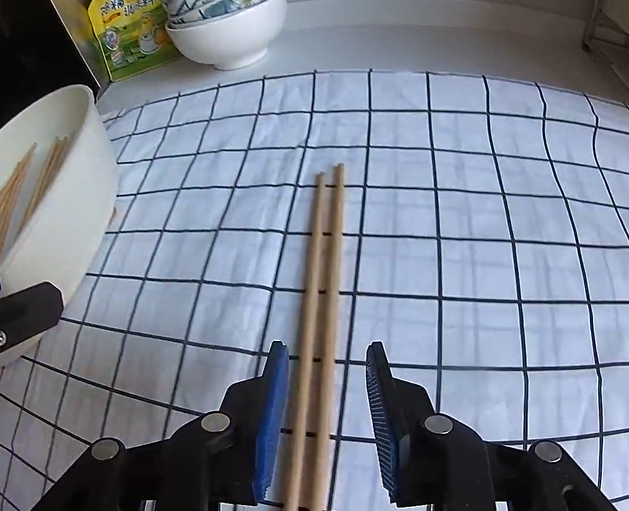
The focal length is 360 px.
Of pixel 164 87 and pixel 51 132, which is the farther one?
pixel 164 87

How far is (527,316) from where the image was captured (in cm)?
17.2

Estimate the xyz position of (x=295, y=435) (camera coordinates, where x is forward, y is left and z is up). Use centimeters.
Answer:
(16.2, 1.0, -8.8)

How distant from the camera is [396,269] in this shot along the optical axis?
20.1cm

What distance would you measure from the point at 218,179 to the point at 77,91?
0.599 feet

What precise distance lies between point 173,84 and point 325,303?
13.65 inches

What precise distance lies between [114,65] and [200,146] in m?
0.300

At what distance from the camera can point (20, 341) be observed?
99mm

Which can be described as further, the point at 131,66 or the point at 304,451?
the point at 131,66

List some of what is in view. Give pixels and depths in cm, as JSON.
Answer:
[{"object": "white basin", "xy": [88, 176], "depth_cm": 21.6}, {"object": "checked cloth", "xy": [501, 253], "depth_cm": 19.4}]

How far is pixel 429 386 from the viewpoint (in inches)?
6.46

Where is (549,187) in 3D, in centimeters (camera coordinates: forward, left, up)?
(21.3, -16.4, 5.0)

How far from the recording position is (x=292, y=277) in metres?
0.210

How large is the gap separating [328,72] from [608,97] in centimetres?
29.9

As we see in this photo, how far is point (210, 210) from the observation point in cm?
24.9

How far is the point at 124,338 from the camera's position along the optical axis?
0.206 m

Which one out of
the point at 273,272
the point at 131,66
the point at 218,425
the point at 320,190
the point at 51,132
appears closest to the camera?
the point at 218,425

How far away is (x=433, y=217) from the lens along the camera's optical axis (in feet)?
0.708
